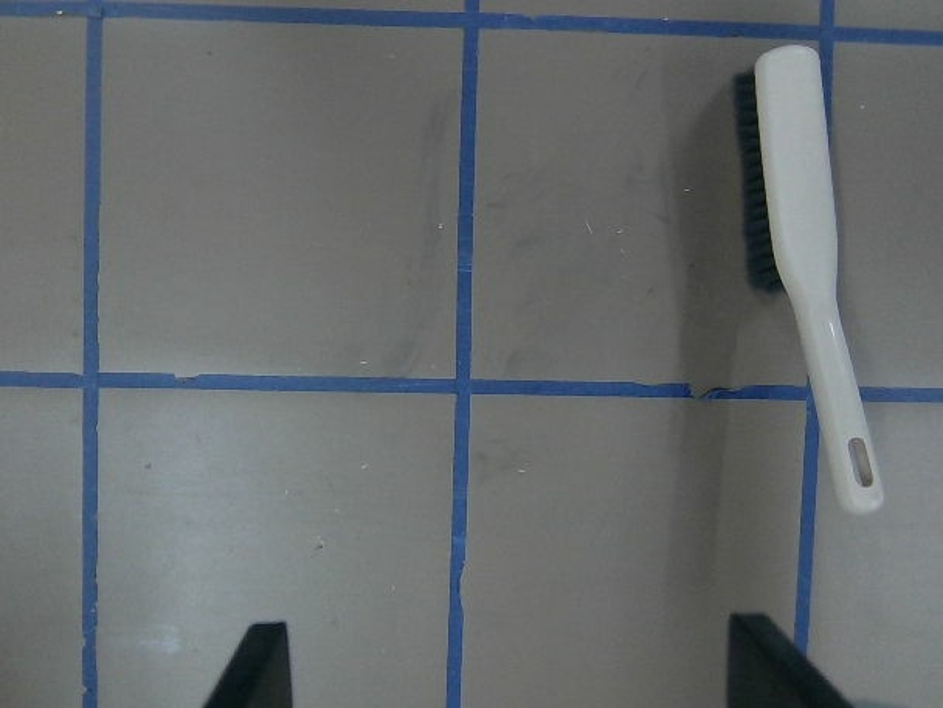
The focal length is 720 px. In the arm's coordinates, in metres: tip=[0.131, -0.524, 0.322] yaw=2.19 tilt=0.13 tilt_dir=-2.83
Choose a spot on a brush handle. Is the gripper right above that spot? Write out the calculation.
Brush handle: at (847, 446)
Where the gripper would land: (454, 472)
Gap right in the image ≈ 0.218 m
Gap up in the image ≈ 0.019 m
Image right, in the arm's axes = (cos(yaw), sin(yaw)) = (cos(2.19), sin(2.19)) = (-0.580, 0.814)
Image up, in the arm's axes = (-sin(yaw), cos(yaw)) = (-0.814, -0.580)
Move = gap right * image right + gap up * image up = 0.218 * (-0.580, 0.814) + 0.019 * (-0.814, -0.580) = (-0.142, 0.166) m
Target = tip + move = (0.131, -0.524) + (-0.142, 0.166) = (-0.011, -0.358) m
Length of the move = sqrt((-0.142)^2 + 0.166^2) = 0.218 m
Lined up (within 0.02 m)? 0.218 >= 0.02, so no
